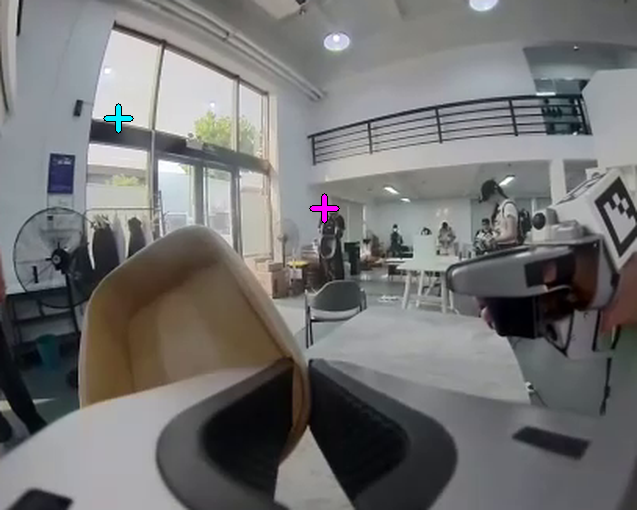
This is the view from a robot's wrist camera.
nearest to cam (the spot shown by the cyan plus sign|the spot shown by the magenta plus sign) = the spot shown by the cyan plus sign
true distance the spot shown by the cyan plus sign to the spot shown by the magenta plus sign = 5.0 meters
